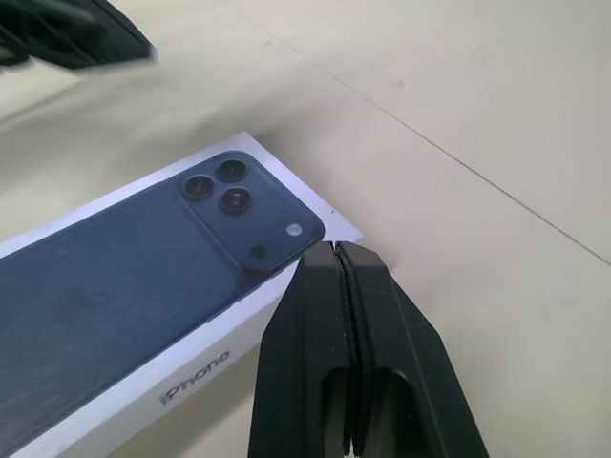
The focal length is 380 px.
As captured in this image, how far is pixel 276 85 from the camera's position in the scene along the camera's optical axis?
0.959 feet

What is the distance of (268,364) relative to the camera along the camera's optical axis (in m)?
0.06

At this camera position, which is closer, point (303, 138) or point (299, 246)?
point (299, 246)

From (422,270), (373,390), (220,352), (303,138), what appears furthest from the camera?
(303,138)

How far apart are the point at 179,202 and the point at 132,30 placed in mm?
75

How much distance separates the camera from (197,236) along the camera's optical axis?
0.536 ft

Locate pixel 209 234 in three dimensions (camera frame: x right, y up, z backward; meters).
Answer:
(-0.040, -0.002, -0.165)

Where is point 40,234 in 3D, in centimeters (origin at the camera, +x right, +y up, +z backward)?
(-11.1, -0.2, -15.8)

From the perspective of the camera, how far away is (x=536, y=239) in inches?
7.86

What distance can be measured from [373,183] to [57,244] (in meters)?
0.16

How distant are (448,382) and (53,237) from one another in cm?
16.3

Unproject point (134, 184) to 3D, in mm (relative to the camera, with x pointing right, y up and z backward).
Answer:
(-81, 21, -181)

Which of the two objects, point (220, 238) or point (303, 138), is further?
point (303, 138)

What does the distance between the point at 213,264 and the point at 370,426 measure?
0.10 meters

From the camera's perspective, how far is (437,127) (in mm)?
257

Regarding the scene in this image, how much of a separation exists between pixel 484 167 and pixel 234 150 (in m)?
0.15

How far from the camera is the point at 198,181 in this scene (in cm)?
18.5

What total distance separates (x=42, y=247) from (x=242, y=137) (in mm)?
113

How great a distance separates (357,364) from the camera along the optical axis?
2.41 inches

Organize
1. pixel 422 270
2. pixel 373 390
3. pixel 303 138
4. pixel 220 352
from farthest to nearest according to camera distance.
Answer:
pixel 303 138 > pixel 422 270 > pixel 220 352 > pixel 373 390

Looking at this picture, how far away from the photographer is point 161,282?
0.479 ft

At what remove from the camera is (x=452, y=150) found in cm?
24.2
